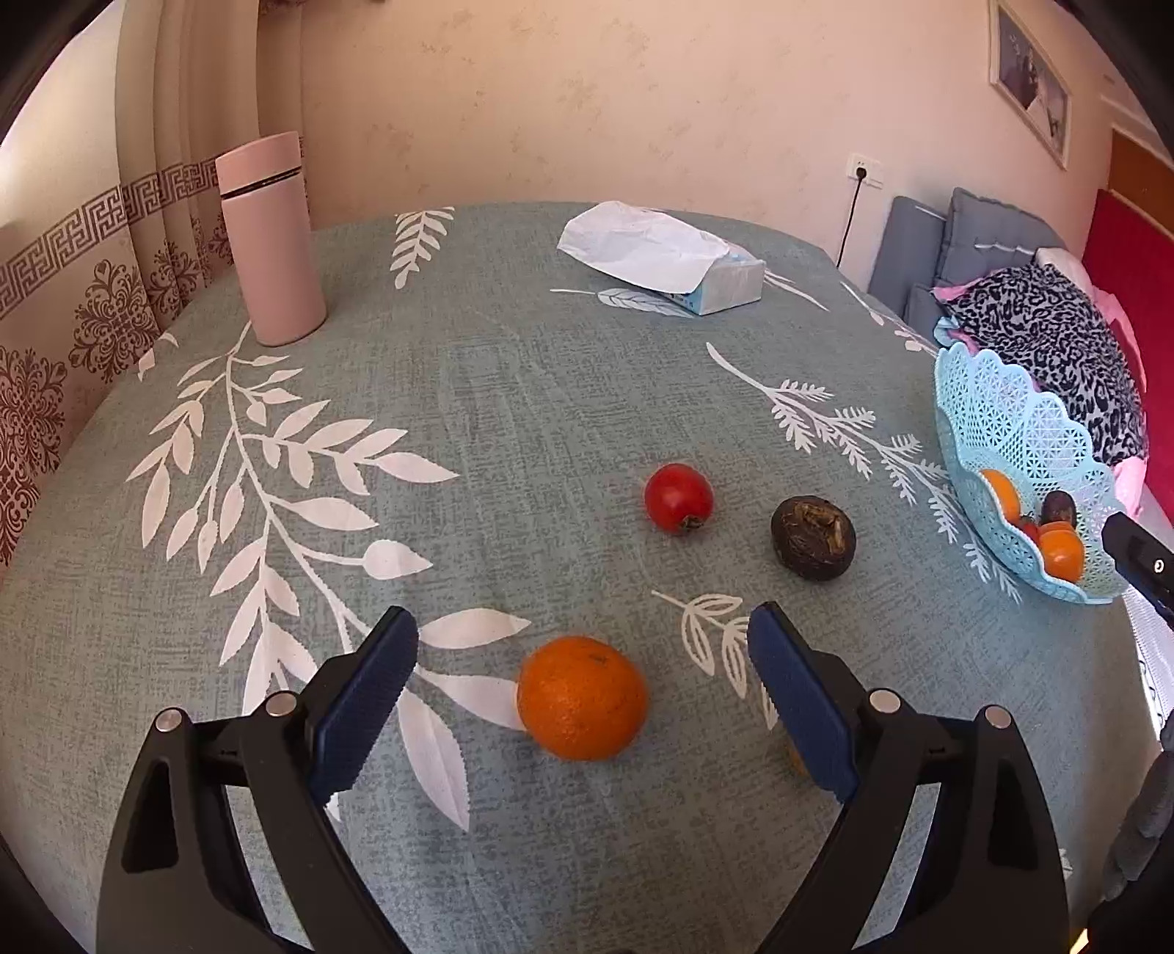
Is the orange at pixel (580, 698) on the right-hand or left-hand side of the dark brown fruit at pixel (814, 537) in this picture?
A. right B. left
B. left
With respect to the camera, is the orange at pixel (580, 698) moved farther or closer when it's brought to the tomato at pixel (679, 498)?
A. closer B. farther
B. farther
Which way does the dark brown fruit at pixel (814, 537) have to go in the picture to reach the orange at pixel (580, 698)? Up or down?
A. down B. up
A. down
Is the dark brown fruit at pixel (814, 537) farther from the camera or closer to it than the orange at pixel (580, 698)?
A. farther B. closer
A. farther
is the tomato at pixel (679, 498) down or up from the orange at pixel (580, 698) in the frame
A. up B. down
A. up
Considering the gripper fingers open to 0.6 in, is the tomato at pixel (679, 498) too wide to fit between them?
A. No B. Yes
B. Yes
